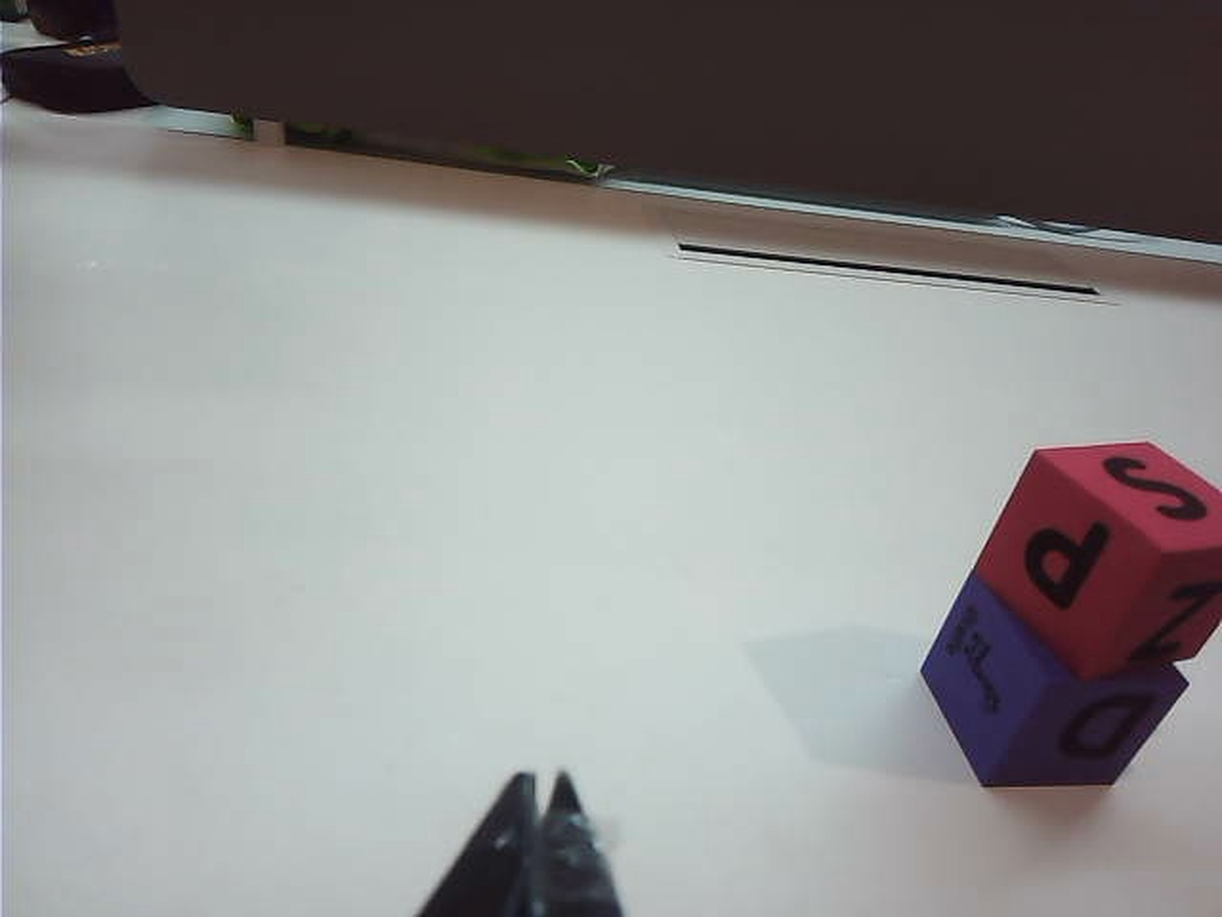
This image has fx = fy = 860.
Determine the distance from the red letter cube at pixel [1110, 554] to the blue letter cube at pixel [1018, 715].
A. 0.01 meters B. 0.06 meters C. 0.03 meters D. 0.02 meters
B.
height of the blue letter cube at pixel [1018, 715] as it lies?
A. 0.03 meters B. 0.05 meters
B.
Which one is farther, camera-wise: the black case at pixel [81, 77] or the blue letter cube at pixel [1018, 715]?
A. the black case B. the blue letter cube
A.
